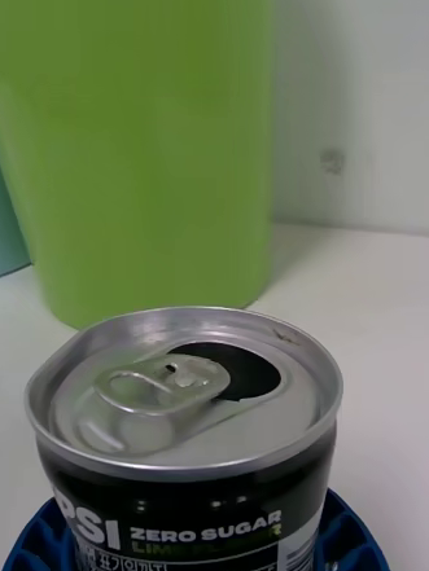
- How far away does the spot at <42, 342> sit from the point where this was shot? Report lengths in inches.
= 10.9
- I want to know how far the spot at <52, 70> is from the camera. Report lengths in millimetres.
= 208
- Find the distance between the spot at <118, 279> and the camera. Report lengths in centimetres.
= 25.7
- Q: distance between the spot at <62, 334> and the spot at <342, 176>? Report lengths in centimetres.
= 21.3
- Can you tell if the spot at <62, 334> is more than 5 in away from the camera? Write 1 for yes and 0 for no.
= 1
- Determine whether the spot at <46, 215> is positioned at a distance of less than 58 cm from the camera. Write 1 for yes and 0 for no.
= 1
